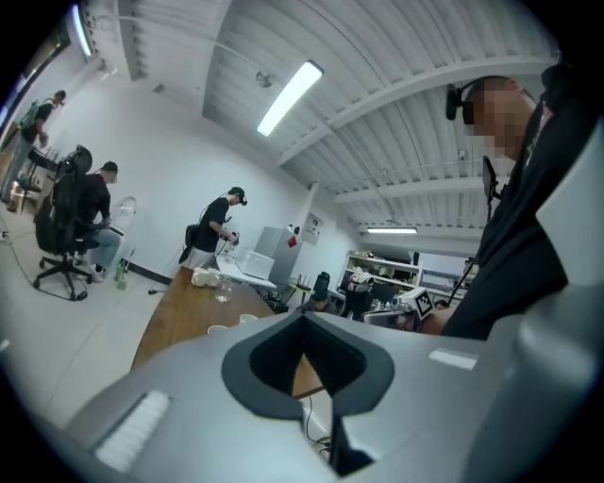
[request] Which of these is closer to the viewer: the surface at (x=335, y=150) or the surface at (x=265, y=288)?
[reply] the surface at (x=265, y=288)
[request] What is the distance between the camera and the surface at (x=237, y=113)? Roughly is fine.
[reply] 6ft
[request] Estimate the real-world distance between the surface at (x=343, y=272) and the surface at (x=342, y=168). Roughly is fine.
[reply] 9ft
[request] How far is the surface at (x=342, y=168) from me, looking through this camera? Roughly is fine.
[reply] 8ft
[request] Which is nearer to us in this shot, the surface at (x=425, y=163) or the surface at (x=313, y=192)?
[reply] the surface at (x=425, y=163)
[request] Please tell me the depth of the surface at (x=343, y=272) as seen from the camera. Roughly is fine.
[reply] 13ft
